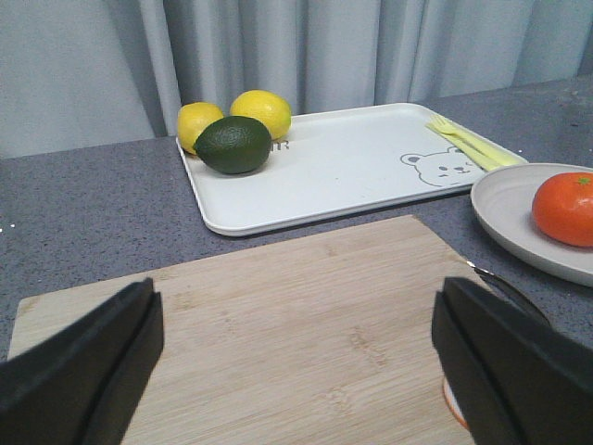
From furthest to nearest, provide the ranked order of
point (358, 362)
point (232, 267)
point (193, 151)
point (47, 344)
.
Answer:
point (193, 151) > point (232, 267) > point (358, 362) > point (47, 344)

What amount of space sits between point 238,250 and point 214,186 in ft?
0.41

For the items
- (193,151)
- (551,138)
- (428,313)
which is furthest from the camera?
(551,138)

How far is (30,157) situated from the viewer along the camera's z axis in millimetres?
582

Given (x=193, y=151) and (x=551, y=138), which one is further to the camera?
(x=551, y=138)

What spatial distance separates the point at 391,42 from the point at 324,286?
19.95 inches

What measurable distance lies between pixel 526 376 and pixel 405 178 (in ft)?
1.50

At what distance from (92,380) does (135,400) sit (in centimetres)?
2.1

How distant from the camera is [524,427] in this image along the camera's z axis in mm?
76

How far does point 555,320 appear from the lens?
0.33 m

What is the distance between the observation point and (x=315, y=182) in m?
0.51

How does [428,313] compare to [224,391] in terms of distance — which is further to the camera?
[428,313]

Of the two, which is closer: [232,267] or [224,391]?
[224,391]

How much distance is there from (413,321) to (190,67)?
0.48 meters

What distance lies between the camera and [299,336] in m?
0.30

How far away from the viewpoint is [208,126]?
51.2 centimetres

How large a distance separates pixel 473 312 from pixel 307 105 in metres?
0.67

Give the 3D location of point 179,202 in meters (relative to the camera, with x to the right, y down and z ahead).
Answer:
(-0.124, 0.001, 0.479)

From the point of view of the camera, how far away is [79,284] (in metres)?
0.37

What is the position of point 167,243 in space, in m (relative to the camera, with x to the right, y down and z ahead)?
(-0.119, 0.038, 0.415)

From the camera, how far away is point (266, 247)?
38.5 centimetres

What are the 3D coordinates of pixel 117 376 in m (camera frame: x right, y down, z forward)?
(-0.034, 0.033, 0.086)

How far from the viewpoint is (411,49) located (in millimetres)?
732
